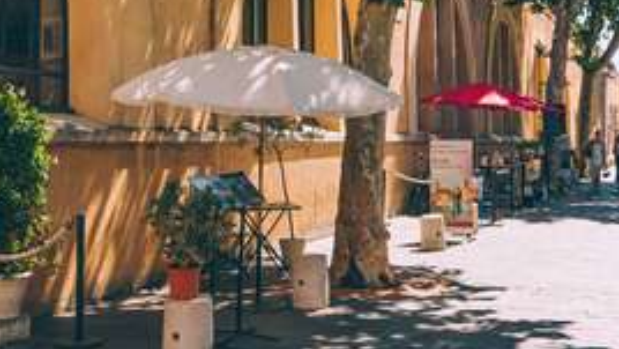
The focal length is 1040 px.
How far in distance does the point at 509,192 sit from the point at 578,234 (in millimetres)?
5875

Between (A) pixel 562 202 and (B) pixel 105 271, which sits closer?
(B) pixel 105 271

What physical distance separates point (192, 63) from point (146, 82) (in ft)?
1.36

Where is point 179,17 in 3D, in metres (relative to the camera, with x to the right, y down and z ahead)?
(-1.52, -1.84, 12.23)

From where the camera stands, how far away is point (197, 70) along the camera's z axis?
347 inches

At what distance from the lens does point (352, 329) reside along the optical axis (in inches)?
362

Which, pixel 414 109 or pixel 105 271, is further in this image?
pixel 414 109

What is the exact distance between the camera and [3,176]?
8608 millimetres

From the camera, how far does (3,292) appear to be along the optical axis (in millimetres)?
8687

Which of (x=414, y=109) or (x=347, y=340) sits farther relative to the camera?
(x=414, y=109)

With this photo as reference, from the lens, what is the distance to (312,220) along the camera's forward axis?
16777mm

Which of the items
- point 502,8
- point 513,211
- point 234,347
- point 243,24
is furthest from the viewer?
point 502,8

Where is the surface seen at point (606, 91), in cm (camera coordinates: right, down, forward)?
(1810, -504, 6178)

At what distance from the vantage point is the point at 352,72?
9470mm

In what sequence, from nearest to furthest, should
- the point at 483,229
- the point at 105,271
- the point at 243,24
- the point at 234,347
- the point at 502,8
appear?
the point at 234,347 → the point at 105,271 → the point at 243,24 → the point at 483,229 → the point at 502,8

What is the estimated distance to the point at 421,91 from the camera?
2571 cm

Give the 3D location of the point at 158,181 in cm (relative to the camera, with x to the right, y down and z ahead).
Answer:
(-167, 7, 1183)

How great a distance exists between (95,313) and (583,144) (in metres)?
26.8

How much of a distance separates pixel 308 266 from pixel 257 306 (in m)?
0.63

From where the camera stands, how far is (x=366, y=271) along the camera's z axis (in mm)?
11464

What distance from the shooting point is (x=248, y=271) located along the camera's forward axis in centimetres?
1297

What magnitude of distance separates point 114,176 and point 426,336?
3.92 meters

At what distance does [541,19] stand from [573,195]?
1648 cm
